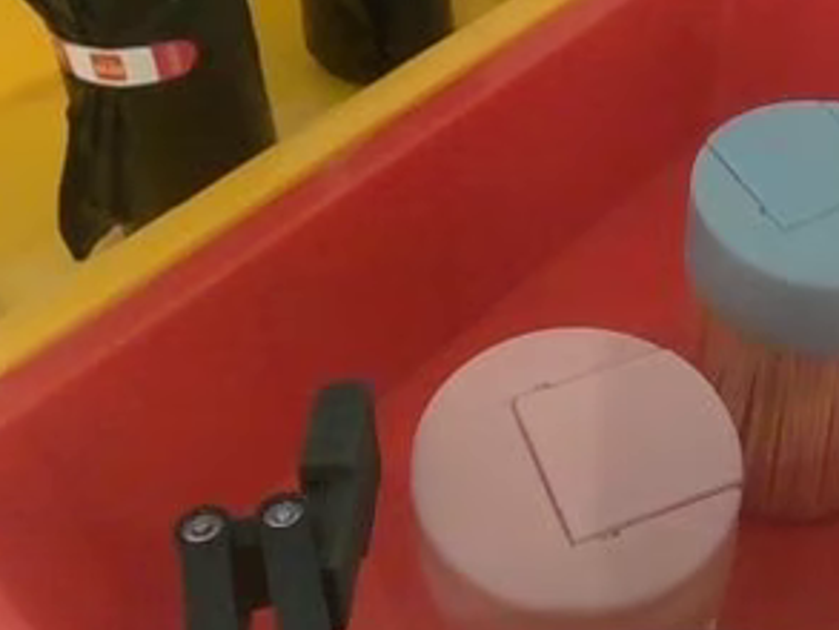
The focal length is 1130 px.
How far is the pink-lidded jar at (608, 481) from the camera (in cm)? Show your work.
True size ≈ 4.8 cm
Edge pixels: (410, 481), (740, 481)
Size in the image = 740 − 410 = 330 px
Distance from the camera = focal length × true size ÷ size in the image = 1130 × 4.8 ÷ 330 = 16.4 cm
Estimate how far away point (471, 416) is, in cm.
17.2
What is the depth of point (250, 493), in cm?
24.5
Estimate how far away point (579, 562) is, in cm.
15.5
